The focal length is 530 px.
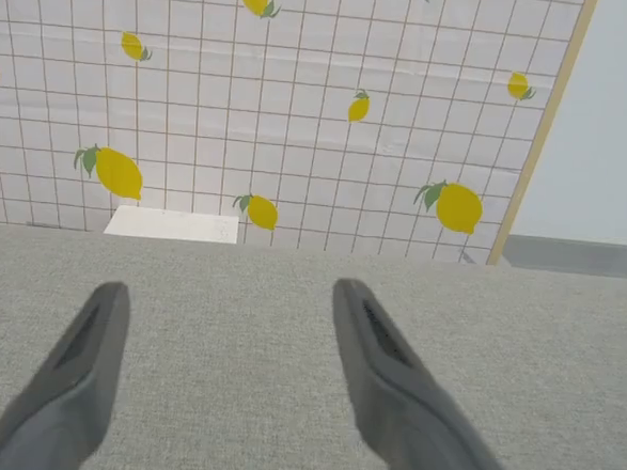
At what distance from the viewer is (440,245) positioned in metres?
0.992

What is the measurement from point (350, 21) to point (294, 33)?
3.26 inches

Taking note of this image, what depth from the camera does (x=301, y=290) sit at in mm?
359

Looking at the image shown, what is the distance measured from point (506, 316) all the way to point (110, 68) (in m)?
0.681

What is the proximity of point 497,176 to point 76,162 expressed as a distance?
0.712 m

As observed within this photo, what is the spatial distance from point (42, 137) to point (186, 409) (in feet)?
2.439

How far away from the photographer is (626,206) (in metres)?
1.205

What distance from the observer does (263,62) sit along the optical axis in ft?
2.647

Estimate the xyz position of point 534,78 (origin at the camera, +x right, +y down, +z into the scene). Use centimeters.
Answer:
(32.7, -23.7, 86.6)

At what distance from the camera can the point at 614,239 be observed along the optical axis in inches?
48.89

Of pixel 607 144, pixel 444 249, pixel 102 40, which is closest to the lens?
pixel 102 40

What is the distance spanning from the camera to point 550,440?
27.0 centimetres

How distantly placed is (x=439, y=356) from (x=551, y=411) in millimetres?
61

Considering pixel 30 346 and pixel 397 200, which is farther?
pixel 397 200

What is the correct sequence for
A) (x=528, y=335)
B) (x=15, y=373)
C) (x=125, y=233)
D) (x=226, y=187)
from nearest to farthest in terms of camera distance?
(x=15, y=373)
(x=528, y=335)
(x=125, y=233)
(x=226, y=187)

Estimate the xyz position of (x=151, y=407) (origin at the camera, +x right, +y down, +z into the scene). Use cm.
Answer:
(-7.7, 8.3, 23.7)

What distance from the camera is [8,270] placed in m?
0.322

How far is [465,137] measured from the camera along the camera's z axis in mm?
900

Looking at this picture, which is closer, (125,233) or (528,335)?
(528,335)

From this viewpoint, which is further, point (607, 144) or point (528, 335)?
point (607, 144)

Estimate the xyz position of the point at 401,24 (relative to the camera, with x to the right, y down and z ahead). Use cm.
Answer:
(12.3, -30.9, 80.7)

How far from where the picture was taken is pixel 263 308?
12.94 inches

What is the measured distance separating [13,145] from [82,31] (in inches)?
9.26
